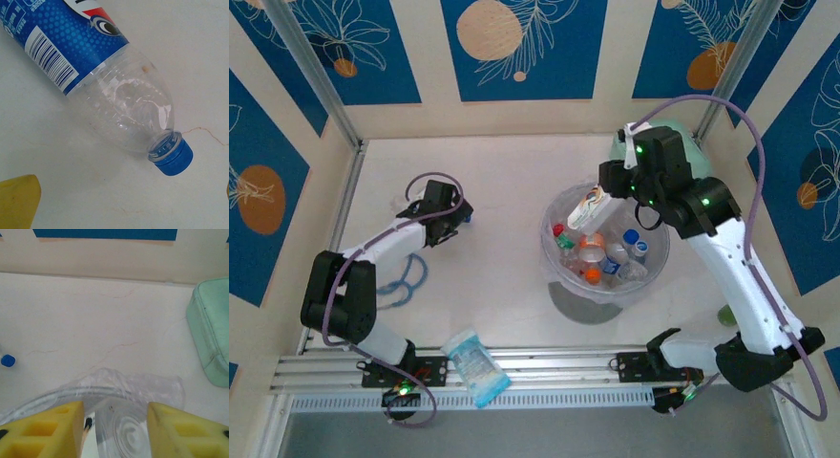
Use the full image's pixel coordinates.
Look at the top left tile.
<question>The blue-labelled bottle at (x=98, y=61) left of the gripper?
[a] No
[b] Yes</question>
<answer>b</answer>
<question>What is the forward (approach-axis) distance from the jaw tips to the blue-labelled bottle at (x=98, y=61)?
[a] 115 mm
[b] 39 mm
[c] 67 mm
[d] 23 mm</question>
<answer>b</answer>
